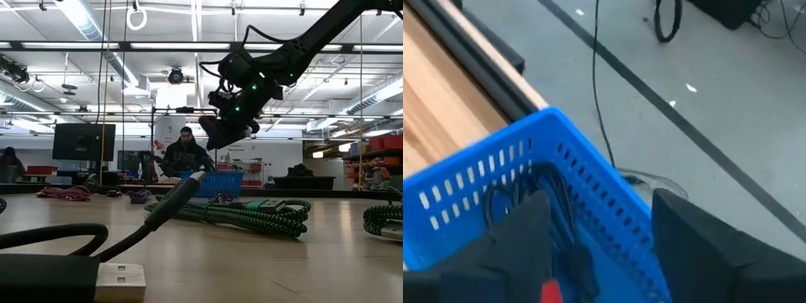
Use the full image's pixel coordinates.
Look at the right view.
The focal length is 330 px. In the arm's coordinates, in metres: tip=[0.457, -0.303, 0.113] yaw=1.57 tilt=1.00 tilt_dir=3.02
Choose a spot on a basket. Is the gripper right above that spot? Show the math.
Basket: pixel (462, 190)
Going straight down, the gripper lands at: (553, 282)
Gap right in the image ≈ -0.060 m
Gap up in the image ≈ 0.042 m
Image right, in the arm's axes = (cos(yaw), sin(yaw)) = (cos(1.57), sin(1.57)) = (0.001, 1.000)
Image up, in the arm's axes = (-sin(yaw), cos(yaw)) = (-1.000, 0.001)
Move = gap right × image right + gap up × image up = -0.060 × (0.001, 1.000) + 0.042 × (-1.000, 0.001) = (-0.042, -0.060) m
Goal = tip + move = (0.457, -0.303) + (-0.042, -0.060) = (0.415, -0.363) m
Distance to move = √((-0.042)² + (-0.060)²) = 0.073 m
Lined up (within 0.02 m)? 0.073 ≥ 0.02, so no
